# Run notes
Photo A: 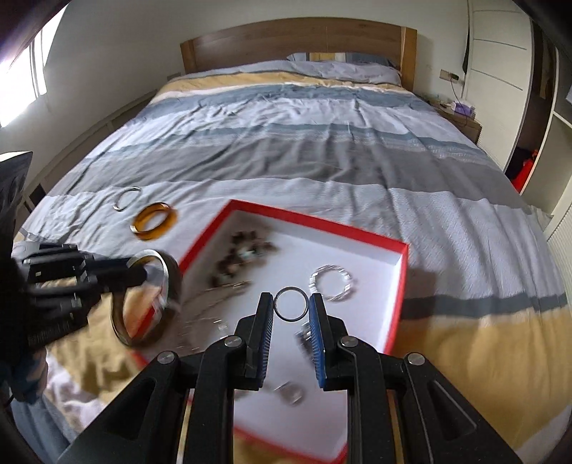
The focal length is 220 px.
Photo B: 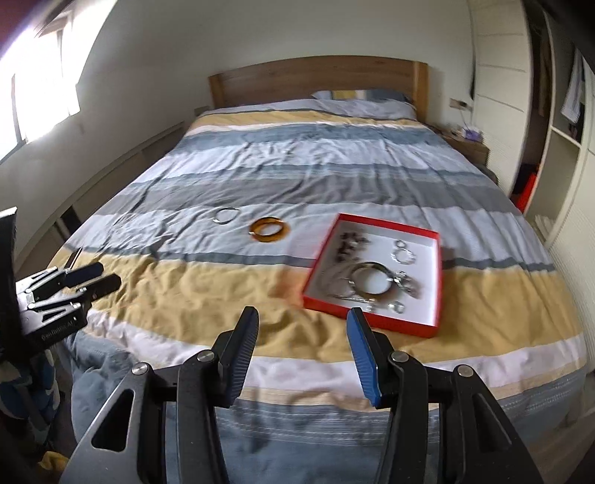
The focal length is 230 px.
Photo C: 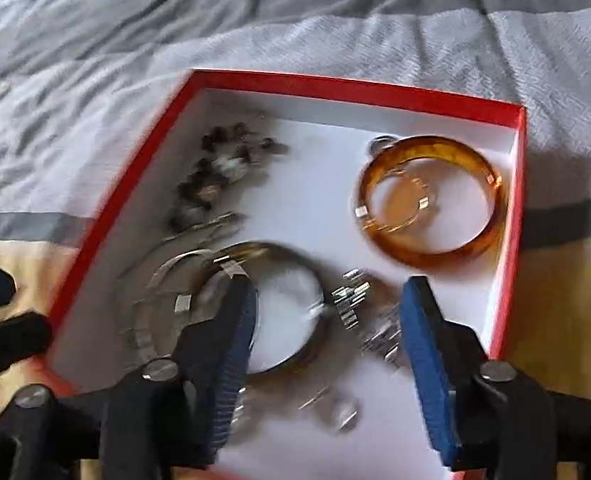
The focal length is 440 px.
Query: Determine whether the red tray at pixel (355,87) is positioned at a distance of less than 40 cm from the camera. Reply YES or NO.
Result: YES
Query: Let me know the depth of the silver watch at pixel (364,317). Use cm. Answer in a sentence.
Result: The camera depth at the silver watch at pixel (364,317) is 19.9 cm.
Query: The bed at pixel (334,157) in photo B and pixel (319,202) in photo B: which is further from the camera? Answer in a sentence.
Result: Checking the bed at pixel (334,157) in photo B against pixel (319,202) in photo B, the farther from the camera turns out to be the bed at pixel (334,157) in photo B.
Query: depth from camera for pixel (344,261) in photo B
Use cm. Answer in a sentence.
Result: Pixel (344,261) in photo B lies at roughly 40.4 cm from the camera.
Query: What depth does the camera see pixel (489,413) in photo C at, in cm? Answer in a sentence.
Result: The distance from the camera to pixel (489,413) in photo C comes out to 7.2 cm.
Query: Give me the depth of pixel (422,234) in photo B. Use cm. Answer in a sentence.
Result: Seen from the camera, pixel (422,234) in photo B lies at a depth of 39.5 cm.
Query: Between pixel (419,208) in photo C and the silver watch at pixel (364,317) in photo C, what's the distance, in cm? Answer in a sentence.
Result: The vector from pixel (419,208) in photo C to the silver watch at pixel (364,317) in photo C has a length of 6.3 cm.
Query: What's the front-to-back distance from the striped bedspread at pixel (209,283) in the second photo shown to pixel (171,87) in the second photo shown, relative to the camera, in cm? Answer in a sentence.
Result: Compared with the striped bedspread at pixel (209,283) in the second photo shown, pixel (171,87) in the second photo shown is farther from the lens by 114.3 cm.
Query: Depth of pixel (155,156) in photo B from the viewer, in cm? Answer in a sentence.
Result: The distance from the camera to pixel (155,156) in photo B comes out to 161.0 cm.
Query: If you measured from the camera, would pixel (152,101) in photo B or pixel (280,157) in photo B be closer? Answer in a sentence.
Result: For pixel (152,101) in photo B versus pixel (280,157) in photo B, closer to the camera is pixel (280,157) in photo B.
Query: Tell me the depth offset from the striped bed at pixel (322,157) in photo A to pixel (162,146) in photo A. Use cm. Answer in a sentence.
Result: Relative to the striped bed at pixel (322,157) in photo A, pixel (162,146) in photo A is further back by 12.9 cm.
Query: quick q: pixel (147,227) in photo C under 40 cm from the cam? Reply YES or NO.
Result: YES
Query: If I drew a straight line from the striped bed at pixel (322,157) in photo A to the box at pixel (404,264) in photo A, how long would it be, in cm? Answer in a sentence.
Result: Measured point to point, the striped bed at pixel (322,157) in photo A and the box at pixel (404,264) in photo A are 25.6 cm apart.
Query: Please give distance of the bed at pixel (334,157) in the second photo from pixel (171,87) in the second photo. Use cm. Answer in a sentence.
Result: The bed at pixel (334,157) in the second photo and pixel (171,87) in the second photo are 205.7 cm apart.
